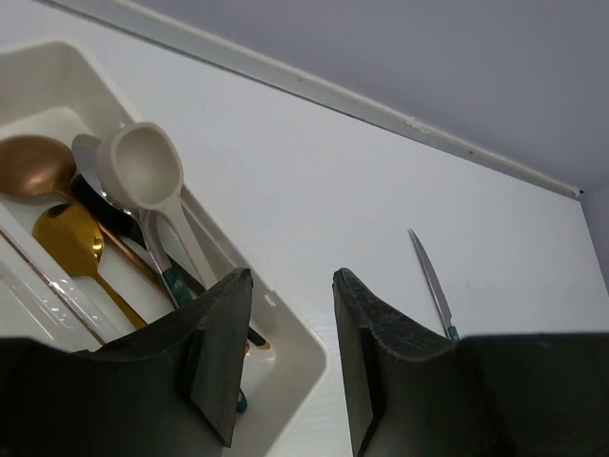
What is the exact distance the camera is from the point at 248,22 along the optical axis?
36.2 centimetres

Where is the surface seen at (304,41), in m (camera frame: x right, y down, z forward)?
(-0.002, -0.203, 0.390)

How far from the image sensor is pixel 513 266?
1.780ft

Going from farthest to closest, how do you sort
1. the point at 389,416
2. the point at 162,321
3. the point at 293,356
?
the point at 293,356 > the point at 162,321 > the point at 389,416

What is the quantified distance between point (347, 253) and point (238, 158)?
14.0 cm

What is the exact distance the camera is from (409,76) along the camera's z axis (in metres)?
0.451

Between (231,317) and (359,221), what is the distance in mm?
296

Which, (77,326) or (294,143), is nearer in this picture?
(77,326)

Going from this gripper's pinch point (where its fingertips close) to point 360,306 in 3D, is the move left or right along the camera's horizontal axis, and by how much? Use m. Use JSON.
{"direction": "right", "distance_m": 0.020}

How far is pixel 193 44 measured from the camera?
1.167ft

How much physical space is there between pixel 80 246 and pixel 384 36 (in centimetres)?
34.9

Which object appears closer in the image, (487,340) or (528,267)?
(487,340)

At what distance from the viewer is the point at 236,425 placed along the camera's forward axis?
26.2cm

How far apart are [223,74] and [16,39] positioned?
0.506 feet

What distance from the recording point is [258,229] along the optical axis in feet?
1.058

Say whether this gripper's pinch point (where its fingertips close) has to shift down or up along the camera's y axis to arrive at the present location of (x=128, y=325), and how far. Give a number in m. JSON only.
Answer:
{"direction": "down", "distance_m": 0.042}

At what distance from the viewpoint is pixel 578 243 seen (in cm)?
70.1

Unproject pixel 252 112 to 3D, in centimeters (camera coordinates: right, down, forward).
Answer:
(-5.2, -11.6, 35.6)

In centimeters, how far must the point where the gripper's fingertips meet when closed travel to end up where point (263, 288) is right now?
10.4

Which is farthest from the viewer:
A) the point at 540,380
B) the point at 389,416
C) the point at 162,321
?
the point at 162,321

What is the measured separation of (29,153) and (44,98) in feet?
0.137

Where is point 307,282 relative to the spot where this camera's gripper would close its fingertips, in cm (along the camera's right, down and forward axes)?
(0.6, 2.7, 18.6)

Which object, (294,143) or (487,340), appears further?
(294,143)

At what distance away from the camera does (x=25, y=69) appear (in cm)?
21.1

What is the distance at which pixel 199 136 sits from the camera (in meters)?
0.316

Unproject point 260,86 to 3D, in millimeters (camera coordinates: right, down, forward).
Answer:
(-47, -148, 371)

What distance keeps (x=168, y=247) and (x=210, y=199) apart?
0.072m
